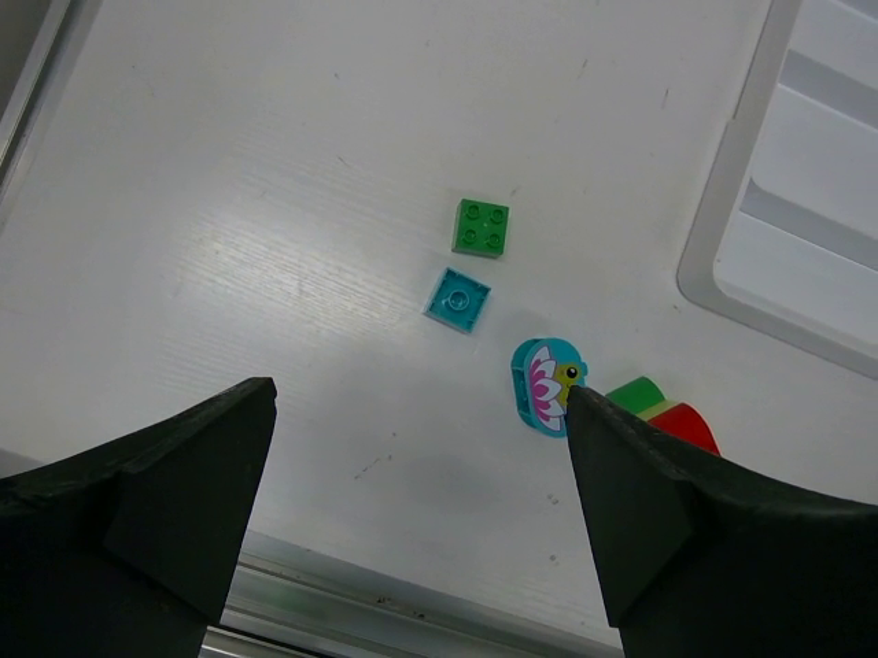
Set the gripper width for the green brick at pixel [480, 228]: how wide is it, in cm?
Close to 3.3 centimetres.
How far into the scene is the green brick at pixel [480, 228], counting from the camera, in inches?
The depth is 13.6 inches.
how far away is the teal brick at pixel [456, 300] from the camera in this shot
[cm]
Depth: 34.8 centimetres.
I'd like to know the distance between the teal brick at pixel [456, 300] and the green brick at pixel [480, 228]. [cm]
4.9 centimetres
